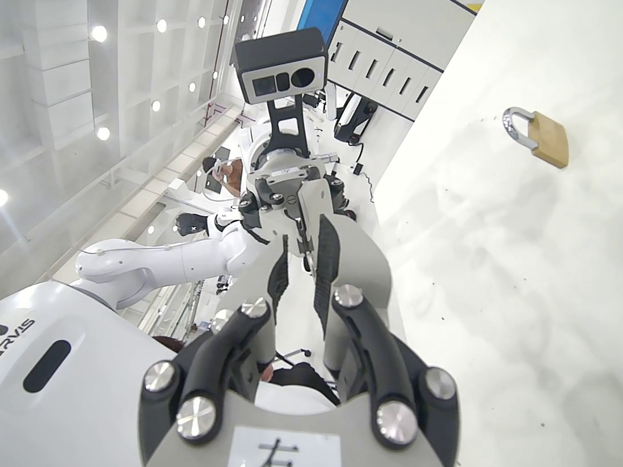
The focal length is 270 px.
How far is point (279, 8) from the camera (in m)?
5.311
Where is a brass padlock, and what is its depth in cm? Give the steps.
Pixel: (542, 136)
Opposite edges: (502, 114), (569, 152)
Size in the image = √((569 − 502)² + (152 − 114)²) = 77 px
Real size ≈ 6.5 cm
Distance = focal length × real size / size in the image = 270 × 6.5 / 77 = 22.8 cm
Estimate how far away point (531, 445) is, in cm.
17.6
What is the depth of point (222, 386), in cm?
6.4
